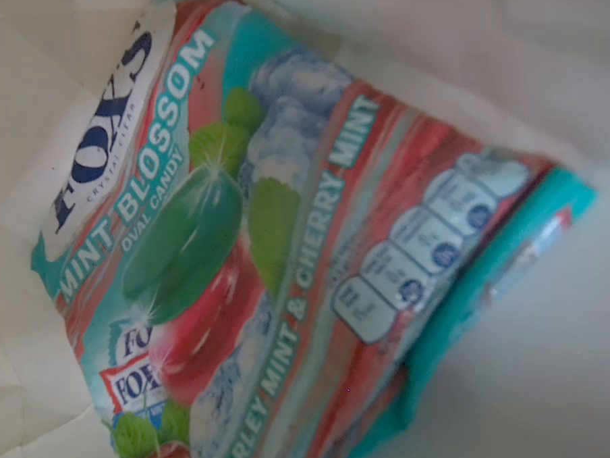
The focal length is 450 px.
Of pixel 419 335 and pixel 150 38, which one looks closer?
pixel 419 335

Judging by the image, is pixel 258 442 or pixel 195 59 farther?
pixel 195 59

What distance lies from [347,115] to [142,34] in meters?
0.097

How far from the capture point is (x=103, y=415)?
128mm

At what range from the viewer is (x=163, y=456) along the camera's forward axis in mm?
113

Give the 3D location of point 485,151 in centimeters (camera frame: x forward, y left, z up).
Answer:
(9.4, -3.1, 1.3)

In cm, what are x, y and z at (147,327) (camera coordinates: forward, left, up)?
(12.6, 4.7, -2.7)

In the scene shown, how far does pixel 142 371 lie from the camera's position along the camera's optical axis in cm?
12.3

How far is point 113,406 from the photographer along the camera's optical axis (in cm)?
12.5

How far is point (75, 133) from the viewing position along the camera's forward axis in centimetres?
17.4

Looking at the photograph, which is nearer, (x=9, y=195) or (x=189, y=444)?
(x=189, y=444)

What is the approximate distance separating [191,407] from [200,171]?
62 millimetres

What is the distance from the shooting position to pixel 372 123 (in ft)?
0.333

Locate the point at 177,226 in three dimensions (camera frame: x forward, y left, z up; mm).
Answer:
(130, 39, 1)

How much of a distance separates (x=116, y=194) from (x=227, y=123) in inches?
2.10

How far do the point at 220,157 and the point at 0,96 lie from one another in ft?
0.317

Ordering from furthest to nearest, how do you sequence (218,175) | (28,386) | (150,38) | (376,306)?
1. (28,386)
2. (150,38)
3. (218,175)
4. (376,306)

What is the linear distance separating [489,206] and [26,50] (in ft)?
0.510

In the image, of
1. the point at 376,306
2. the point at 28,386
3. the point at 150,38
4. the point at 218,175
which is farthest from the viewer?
the point at 28,386

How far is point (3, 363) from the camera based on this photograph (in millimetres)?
187

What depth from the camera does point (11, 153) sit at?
16.3 centimetres

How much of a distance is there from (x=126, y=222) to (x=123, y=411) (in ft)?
0.190

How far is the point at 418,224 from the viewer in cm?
9.2
